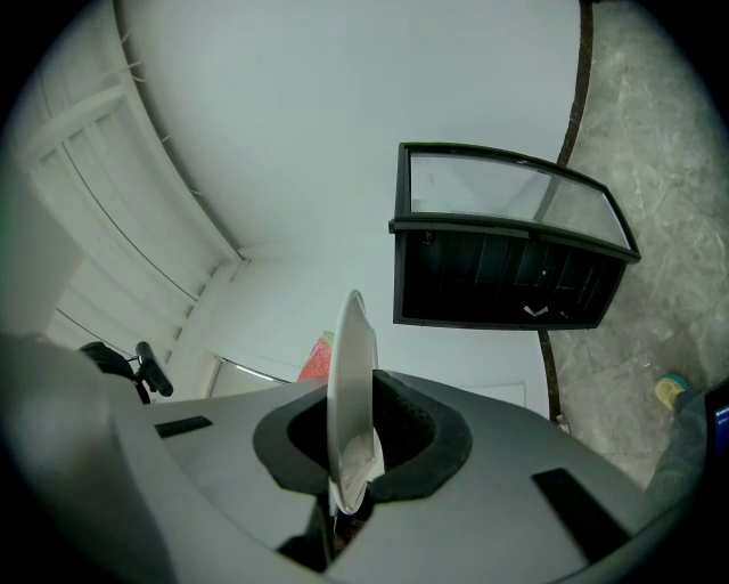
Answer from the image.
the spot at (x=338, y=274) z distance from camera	135 cm
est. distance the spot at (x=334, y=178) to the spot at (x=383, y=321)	95 cm
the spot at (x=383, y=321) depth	107 cm
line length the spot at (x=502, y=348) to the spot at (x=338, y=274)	125 cm
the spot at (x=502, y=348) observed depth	85 cm
